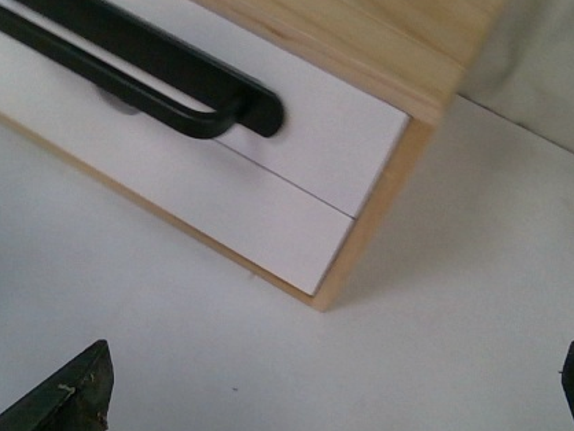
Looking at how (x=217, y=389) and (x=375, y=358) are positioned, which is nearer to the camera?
(x=217, y=389)

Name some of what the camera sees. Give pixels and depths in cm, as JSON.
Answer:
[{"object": "drawer", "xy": [324, 137], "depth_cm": 26.6}]

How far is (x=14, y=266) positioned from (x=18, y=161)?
0.302 ft

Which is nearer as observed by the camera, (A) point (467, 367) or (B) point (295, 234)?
(B) point (295, 234)

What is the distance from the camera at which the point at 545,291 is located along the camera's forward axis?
17.66 inches

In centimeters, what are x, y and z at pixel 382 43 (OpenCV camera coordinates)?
(4.1, -7.5, 23.9)

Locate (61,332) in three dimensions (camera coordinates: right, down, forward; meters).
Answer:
(-0.147, 0.077, 0.352)

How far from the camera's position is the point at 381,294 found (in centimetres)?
41.5

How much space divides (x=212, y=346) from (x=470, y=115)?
0.354 meters

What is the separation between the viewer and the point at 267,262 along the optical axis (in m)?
0.381

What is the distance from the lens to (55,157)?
0.427 meters

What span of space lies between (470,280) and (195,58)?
0.946 ft

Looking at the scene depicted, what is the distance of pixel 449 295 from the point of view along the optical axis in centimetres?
42.7

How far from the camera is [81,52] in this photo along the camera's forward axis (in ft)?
0.863

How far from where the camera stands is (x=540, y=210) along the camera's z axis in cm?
49.8

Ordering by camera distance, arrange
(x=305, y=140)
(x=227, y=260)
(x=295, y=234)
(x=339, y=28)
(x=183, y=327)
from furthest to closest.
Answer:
1. (x=227, y=260)
2. (x=183, y=327)
3. (x=295, y=234)
4. (x=305, y=140)
5. (x=339, y=28)

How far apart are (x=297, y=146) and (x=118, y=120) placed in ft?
0.433

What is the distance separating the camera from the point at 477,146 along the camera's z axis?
530mm
